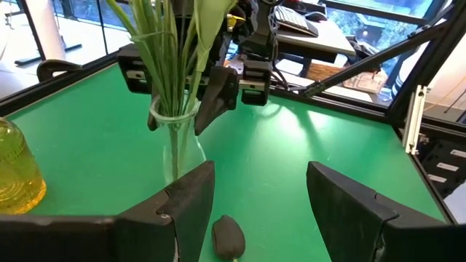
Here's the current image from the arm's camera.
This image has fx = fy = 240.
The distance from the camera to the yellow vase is 25 centimeters.
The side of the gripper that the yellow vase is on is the left.
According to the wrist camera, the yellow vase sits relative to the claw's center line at 8 centimeters down.
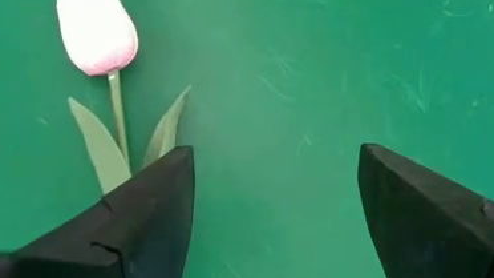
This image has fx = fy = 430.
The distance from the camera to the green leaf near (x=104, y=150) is 21 centimeters.
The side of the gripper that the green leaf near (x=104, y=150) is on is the left.
